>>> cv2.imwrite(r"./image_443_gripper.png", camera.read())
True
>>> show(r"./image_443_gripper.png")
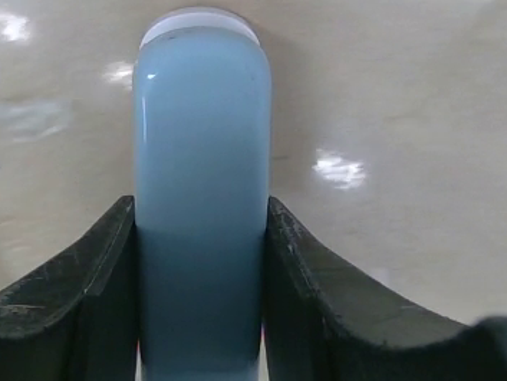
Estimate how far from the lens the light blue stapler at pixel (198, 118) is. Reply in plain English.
Measured from the camera, the light blue stapler at pixel (198, 118) is 110 millimetres away.
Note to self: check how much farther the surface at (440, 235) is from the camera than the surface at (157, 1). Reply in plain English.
The camera's distance to the surface at (440, 235) is greater than its distance to the surface at (157, 1) by 36 millimetres.
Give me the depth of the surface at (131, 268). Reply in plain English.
From the viewpoint of this photo, the surface at (131, 268) is 115 millimetres away.
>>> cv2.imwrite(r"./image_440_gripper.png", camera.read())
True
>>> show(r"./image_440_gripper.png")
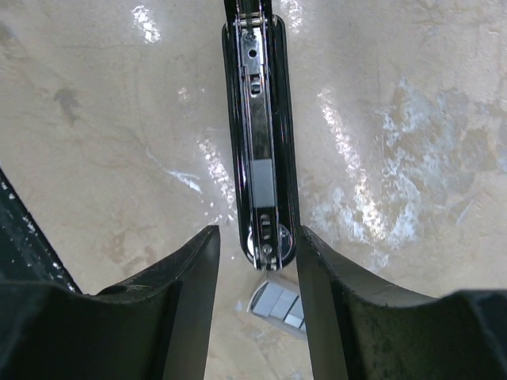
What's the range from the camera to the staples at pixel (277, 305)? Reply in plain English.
In this image, the depth of the staples at pixel (277, 305) is roughly 222 millimetres.
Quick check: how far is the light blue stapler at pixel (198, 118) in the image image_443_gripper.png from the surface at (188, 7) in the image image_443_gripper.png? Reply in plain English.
The real-world distance between the light blue stapler at pixel (198, 118) in the image image_443_gripper.png and the surface at (188, 7) in the image image_443_gripper.png is approximately 40 millimetres.
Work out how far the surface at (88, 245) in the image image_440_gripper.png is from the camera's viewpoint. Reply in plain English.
The estimated depth of the surface at (88, 245) in the image image_440_gripper.png from the camera is 228 millimetres.
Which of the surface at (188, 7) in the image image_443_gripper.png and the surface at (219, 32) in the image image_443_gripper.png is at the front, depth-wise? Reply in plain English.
Comparing the surface at (188, 7) in the image image_443_gripper.png and the surface at (219, 32) in the image image_443_gripper.png, the smaller distance from the camera belongs to the surface at (219, 32) in the image image_443_gripper.png.
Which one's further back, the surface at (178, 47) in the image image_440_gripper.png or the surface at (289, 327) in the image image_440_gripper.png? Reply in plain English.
Looking at the surface at (178, 47) in the image image_440_gripper.png and the surface at (289, 327) in the image image_440_gripper.png, the one further back is the surface at (289, 327) in the image image_440_gripper.png.
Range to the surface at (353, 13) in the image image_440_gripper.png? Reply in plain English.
The distance from the camera to the surface at (353, 13) in the image image_440_gripper.png is 179 millimetres.
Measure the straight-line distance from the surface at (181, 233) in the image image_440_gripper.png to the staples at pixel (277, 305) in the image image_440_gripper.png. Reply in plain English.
The distance from the surface at (181, 233) in the image image_440_gripper.png to the staples at pixel (277, 305) in the image image_440_gripper.png is 86 millimetres.
